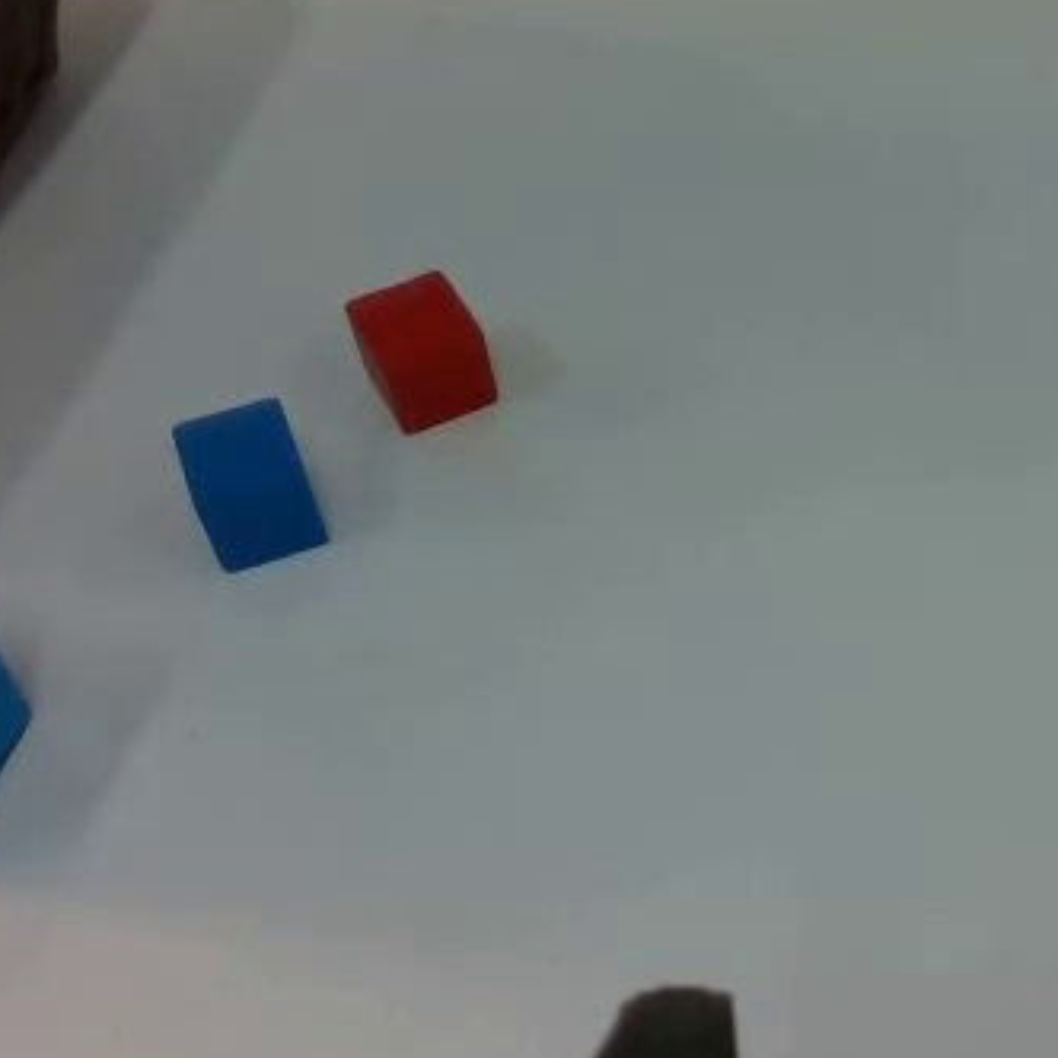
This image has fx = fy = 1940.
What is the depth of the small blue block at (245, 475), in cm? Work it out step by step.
True span ≈ 4.0 cm
Edges: (225, 412), (274, 560)
Apparent span = √((274 - 225)² + (560 - 412)²) = 156 px
Depth = focal length · true span / apparent span = 1940 · 4.0 / 156 = 49.7 cm
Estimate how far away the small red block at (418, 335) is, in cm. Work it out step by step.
True span ≈ 3.9 cm
Edges: (400, 285), (450, 419)
Apparent span = √((450 - 400)² + (419 - 285)²) = 143 px
Depth = focal length · true span / apparent span = 1940 · 3.9 / 143 = 52.9 cm
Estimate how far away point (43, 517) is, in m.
0.526
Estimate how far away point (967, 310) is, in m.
0.570
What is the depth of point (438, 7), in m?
0.676
